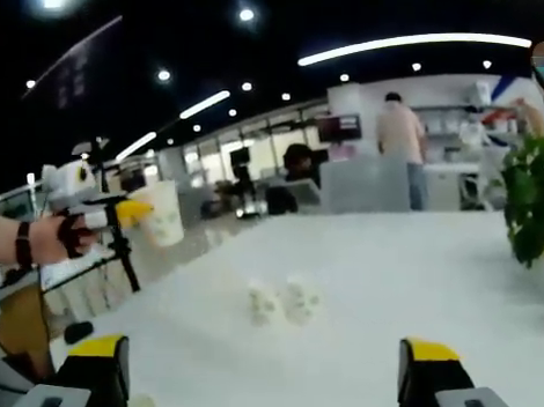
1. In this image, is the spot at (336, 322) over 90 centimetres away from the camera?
No.
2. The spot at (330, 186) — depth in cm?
120
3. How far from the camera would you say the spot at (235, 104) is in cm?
579
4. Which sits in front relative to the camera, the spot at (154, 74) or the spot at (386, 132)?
spot at (386, 132)
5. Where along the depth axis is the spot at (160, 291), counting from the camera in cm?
64
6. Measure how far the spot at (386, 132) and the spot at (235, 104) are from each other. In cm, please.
453
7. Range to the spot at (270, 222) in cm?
125
